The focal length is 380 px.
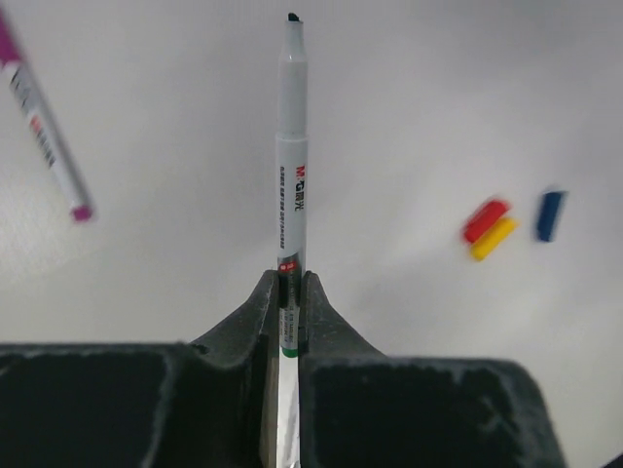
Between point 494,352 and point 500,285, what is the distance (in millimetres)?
52

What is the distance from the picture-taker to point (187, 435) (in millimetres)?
50

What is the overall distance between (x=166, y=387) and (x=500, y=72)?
1.097 ft

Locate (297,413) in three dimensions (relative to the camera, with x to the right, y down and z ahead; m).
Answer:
(-0.009, 0.122, 0.261)

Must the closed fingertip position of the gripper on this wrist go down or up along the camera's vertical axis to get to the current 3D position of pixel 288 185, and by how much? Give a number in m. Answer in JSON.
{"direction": "up", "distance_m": 0.034}

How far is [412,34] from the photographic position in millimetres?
281

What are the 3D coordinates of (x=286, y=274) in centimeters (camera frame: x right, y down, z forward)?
(-0.8, 1.3, 13.5)

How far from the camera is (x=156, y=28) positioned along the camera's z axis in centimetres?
24.7

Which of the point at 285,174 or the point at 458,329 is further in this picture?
the point at 458,329

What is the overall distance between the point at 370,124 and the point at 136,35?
0.17 meters

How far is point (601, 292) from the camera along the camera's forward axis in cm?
31.3

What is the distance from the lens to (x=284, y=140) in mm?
109

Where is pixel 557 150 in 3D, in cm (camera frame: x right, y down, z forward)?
(19.9, -6.9, 30.5)

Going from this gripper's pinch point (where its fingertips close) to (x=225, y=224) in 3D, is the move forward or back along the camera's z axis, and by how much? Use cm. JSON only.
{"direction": "forward", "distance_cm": 10.6}

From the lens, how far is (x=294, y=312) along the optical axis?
146 millimetres

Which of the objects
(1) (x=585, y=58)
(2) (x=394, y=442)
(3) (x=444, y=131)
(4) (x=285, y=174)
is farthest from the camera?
(1) (x=585, y=58)

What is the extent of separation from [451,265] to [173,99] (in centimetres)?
22.9

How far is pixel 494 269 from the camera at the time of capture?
11.55 inches

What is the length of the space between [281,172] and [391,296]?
18.8cm

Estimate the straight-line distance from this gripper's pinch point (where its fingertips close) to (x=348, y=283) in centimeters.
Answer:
12.5

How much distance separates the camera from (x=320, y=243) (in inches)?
10.52

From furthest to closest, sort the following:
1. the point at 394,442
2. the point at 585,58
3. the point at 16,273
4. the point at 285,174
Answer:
the point at 585,58 > the point at 16,273 > the point at 285,174 > the point at 394,442

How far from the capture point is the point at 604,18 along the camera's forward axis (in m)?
0.31

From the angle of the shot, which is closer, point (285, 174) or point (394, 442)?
point (394, 442)

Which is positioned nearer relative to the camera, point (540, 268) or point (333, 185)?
point (333, 185)

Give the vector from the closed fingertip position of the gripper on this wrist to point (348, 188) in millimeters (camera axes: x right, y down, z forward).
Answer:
(25, -53, 122)
